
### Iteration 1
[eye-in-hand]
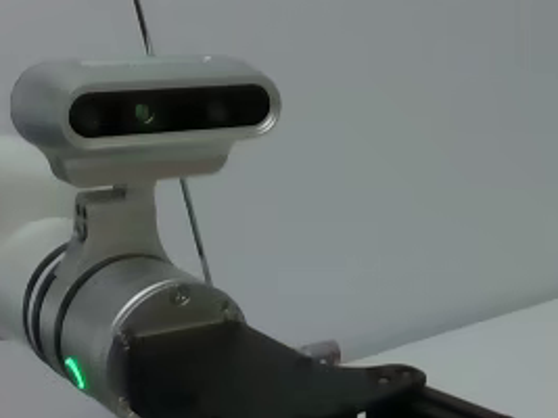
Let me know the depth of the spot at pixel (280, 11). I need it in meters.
0.912


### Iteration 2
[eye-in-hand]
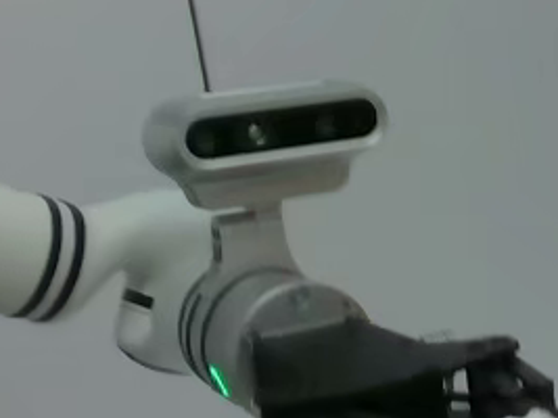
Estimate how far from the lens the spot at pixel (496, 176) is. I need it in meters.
0.989

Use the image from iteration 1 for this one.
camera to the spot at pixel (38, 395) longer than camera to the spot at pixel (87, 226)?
yes


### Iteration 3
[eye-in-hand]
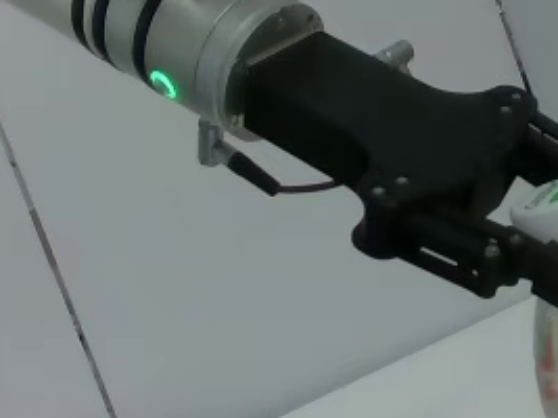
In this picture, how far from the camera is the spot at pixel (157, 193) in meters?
0.966

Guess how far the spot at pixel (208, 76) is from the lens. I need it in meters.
0.460

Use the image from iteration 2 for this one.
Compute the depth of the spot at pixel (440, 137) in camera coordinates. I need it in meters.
0.982

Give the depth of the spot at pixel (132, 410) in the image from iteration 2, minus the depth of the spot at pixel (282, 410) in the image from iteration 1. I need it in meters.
0.581

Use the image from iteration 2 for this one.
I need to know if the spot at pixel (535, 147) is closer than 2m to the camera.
yes

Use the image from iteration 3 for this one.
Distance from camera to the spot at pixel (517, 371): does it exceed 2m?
no

